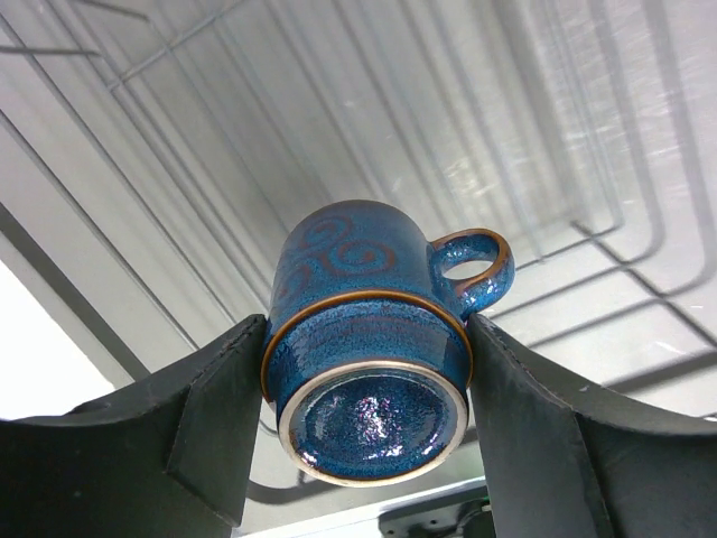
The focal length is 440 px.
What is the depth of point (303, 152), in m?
0.25
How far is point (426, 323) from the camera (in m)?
0.11
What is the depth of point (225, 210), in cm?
26.7
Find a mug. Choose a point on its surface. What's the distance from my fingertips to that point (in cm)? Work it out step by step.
Where the fingertips would meet: pixel (367, 326), depth ≈ 14.9 cm
Mug: pixel (366, 363), depth ≈ 10.3 cm
Forward = object depth - fingertip depth = 10.3 - 14.9 = -4.6 cm
Right of the fingertips ≈ 0.0 cm
Down from the fingertips ≈ 0.3 cm
Straight-line distance = √(forward² + right² + down²) = √((-4.6)² + 0.0² + 0.3²) = 4.6 cm
